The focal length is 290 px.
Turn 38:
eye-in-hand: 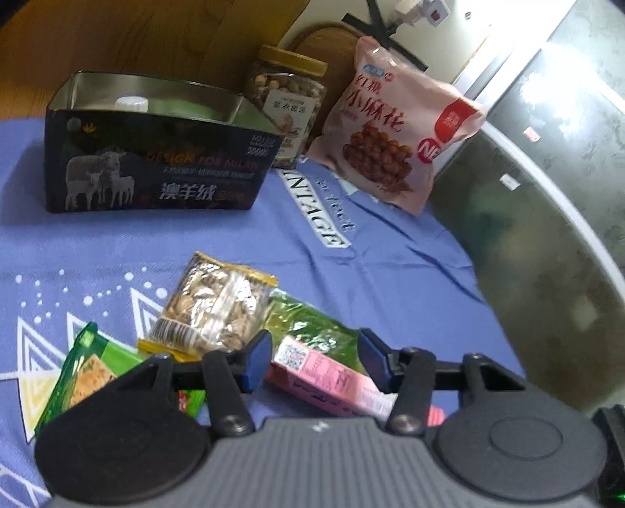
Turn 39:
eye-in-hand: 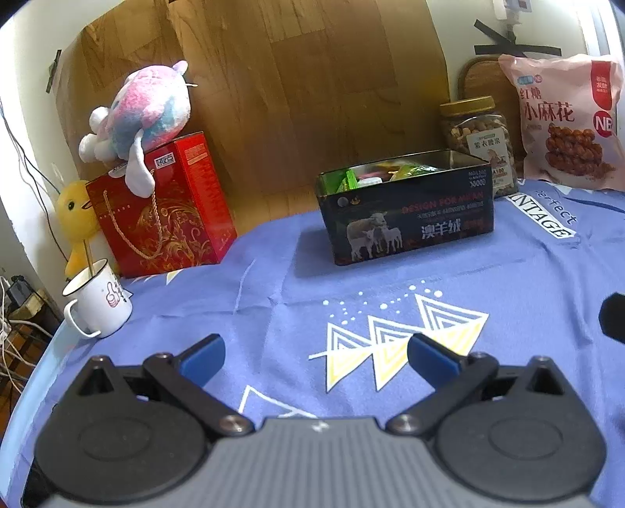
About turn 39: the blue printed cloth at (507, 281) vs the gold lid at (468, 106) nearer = the blue printed cloth
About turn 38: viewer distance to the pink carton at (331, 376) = 14.8 centimetres
